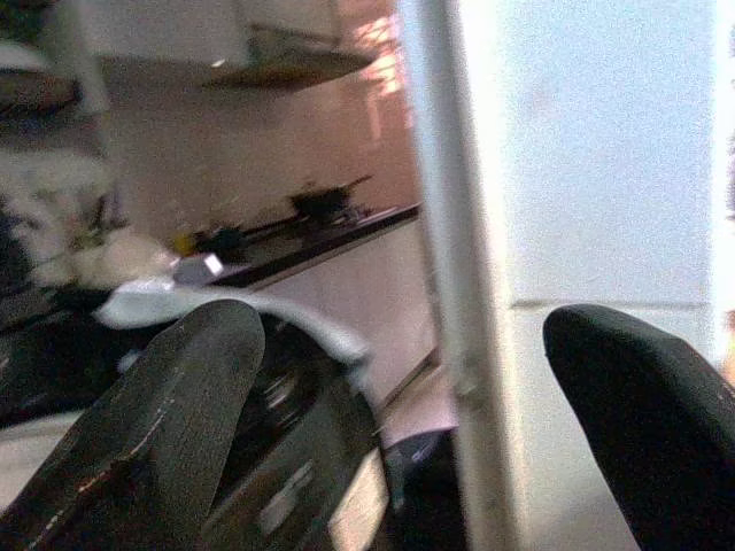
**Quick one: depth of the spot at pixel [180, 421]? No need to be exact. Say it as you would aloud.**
Seven centimetres.

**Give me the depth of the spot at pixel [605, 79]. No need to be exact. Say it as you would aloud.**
Twenty-eight centimetres.

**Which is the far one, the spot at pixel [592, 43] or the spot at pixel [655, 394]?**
The spot at pixel [592, 43].

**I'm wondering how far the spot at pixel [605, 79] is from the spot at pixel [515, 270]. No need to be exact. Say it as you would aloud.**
Fourteen centimetres.

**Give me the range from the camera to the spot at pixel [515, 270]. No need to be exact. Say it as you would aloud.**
Thirty-four centimetres.

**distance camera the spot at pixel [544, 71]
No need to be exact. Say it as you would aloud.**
Twenty-nine centimetres.

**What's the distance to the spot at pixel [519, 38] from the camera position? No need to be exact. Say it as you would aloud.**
Twenty-nine centimetres.

